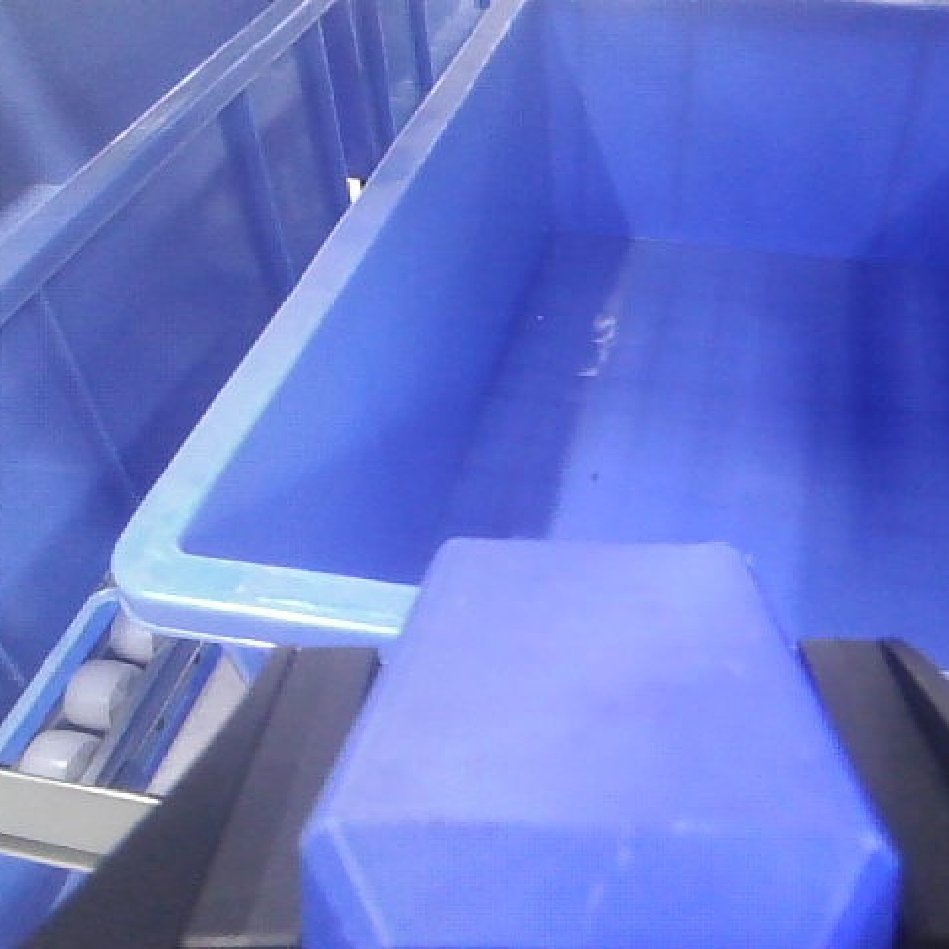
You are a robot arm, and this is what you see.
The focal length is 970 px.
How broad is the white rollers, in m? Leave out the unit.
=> 0.026
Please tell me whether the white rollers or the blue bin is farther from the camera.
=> white rollers
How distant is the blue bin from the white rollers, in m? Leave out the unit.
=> 0.227
